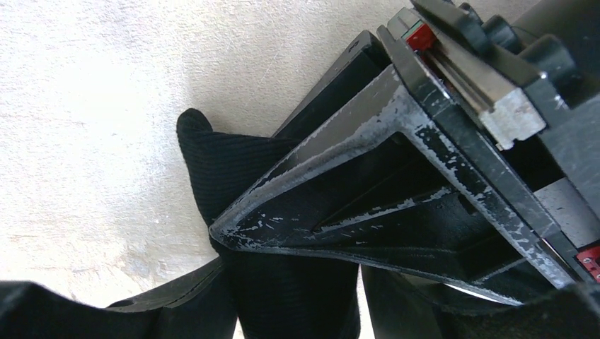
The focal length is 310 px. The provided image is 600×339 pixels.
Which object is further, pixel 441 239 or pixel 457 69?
pixel 441 239

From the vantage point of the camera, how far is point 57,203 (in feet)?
0.41

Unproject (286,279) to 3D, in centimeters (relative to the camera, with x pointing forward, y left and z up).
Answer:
(11.1, 0.7, -3.9)

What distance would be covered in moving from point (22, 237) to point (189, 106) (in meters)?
0.09

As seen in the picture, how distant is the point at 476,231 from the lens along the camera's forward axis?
0.285ft

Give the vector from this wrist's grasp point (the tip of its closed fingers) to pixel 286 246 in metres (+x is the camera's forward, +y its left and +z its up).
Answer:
(-0.045, 0.004, 0.012)

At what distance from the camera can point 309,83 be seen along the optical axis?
12.9cm

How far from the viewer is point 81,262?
0.448ft

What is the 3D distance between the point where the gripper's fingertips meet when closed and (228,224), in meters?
0.06

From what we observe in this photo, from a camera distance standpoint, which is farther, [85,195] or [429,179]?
[85,195]

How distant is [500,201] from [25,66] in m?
0.15

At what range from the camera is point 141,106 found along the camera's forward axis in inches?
4.67

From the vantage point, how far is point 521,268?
0.284ft

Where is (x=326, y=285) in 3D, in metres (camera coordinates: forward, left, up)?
(0.119, -0.008, -0.044)

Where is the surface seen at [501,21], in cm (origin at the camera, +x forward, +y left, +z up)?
(6.6, -4.3, 3.3)

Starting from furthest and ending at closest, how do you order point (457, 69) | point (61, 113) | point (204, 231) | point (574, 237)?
1. point (204, 231)
2. point (61, 113)
3. point (574, 237)
4. point (457, 69)

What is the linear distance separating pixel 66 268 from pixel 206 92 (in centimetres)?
10.2

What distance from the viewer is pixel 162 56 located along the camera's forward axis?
0.11 metres

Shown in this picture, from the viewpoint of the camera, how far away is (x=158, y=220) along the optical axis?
13.7 cm

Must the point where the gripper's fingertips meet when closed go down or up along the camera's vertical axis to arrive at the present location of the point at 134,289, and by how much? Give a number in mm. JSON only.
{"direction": "down", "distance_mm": 20}

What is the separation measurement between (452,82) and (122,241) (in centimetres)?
14.4

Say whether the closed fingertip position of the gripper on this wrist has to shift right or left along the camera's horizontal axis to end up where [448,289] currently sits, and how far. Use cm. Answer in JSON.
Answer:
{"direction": "right", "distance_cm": 4.2}

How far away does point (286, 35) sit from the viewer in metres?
0.12

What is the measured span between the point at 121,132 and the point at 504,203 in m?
0.13

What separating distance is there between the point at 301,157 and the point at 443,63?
38mm

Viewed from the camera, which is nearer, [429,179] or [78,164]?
[429,179]

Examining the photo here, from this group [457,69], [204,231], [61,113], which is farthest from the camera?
[204,231]
